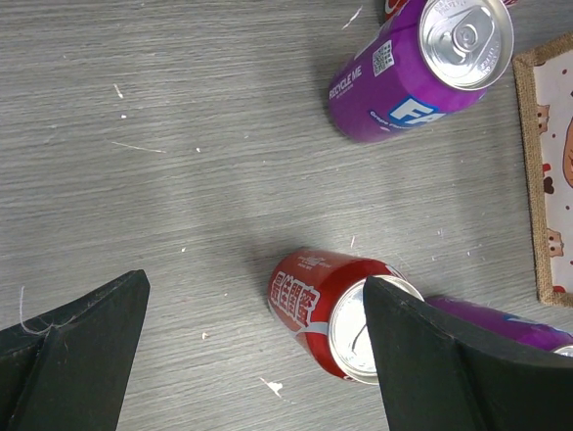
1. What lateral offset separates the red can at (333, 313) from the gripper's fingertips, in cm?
3.7 cm right
